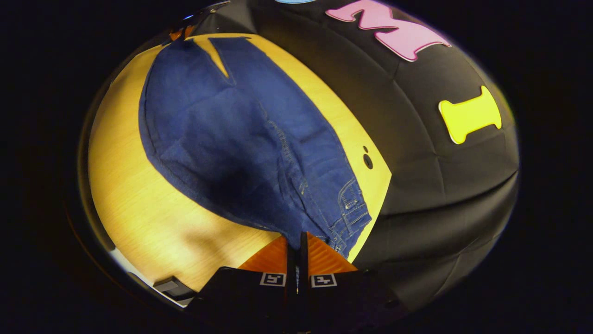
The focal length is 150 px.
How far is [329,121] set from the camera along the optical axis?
0.387 metres

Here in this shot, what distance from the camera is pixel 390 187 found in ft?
1.809

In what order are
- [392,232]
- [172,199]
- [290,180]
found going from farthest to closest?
[392,232] → [290,180] → [172,199]

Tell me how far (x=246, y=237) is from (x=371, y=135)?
21.31 inches

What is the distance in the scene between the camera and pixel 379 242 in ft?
1.667

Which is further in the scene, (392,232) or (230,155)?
(392,232)

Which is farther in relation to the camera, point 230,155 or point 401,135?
point 401,135

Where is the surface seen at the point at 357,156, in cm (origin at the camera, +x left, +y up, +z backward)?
(-17.4, 4.6, -40.3)

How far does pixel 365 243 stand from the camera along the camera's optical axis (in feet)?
1.818

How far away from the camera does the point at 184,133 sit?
15.3 cm

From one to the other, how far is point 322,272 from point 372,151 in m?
0.505

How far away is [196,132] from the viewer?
16.4 cm

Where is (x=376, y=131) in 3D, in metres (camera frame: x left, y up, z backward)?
(-0.291, 0.163, -0.471)

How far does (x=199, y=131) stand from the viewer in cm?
16.8

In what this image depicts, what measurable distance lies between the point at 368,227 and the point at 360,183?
132mm

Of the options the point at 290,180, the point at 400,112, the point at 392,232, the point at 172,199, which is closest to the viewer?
the point at 172,199

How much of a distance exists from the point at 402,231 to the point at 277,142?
0.636 metres

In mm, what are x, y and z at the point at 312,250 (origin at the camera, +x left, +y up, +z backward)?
(-12, -69, -97)

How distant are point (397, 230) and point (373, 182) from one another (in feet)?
1.102

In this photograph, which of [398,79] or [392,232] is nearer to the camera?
[398,79]

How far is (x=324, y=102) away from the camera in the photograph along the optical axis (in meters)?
0.418

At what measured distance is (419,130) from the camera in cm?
34.5

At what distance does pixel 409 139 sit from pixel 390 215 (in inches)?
16.39
